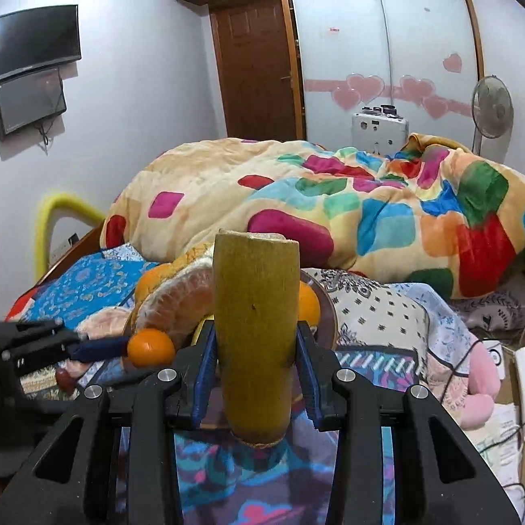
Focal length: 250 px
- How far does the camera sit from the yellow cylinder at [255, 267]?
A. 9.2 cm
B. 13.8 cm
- A. 9.2 cm
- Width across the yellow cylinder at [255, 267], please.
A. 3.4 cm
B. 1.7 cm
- A. 3.4 cm
